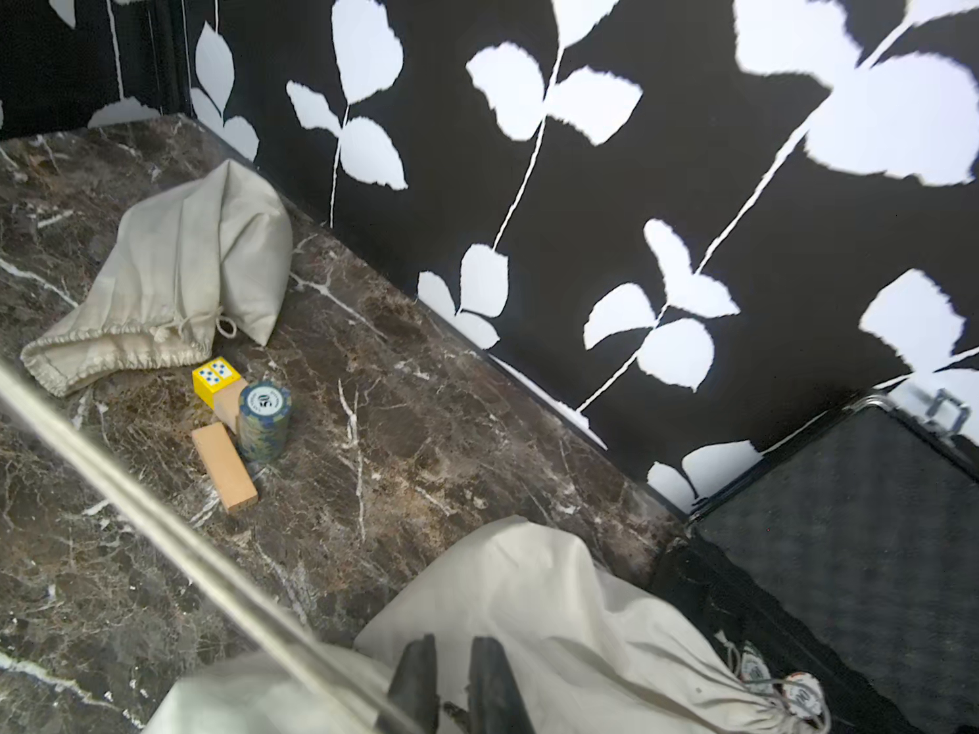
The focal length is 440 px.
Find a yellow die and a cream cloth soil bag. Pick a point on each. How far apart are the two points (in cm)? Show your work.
Yellow die: at (212, 376), depth ≈ 39.4 cm
Cream cloth soil bag: at (194, 267), depth ≈ 39.2 cm
Difference across the image ≈ 9.1 cm
Depth difference = 39.4 - 39.2 = 0.2 cm
Total distance = √(difference across the image² + depth difference²) = √(9.1² + 0.2²) = 9.1 cm
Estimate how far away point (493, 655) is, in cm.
8.5
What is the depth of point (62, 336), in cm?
34.3
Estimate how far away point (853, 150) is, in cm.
33.5
